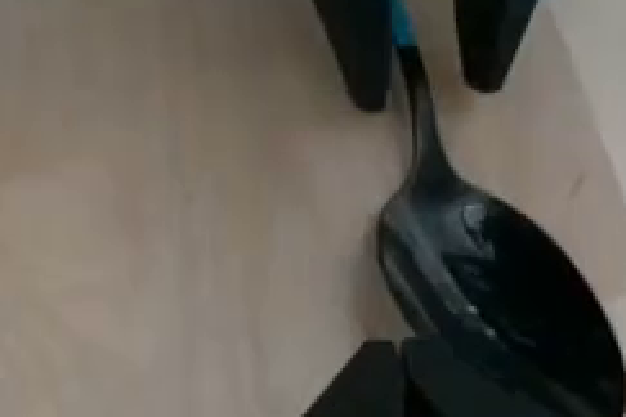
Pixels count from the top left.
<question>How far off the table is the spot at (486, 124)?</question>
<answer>About 0.0 centimetres.</answer>
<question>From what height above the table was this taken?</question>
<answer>About 14.7 centimetres.</answer>
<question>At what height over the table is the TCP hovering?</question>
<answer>About 4.7 centimetres.</answer>
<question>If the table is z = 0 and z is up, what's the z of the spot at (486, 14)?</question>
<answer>About 1.8 centimetres.</answer>
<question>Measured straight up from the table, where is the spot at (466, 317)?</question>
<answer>About 1.7 centimetres.</answer>
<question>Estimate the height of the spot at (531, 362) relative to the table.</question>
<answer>About 1.9 centimetres.</answer>
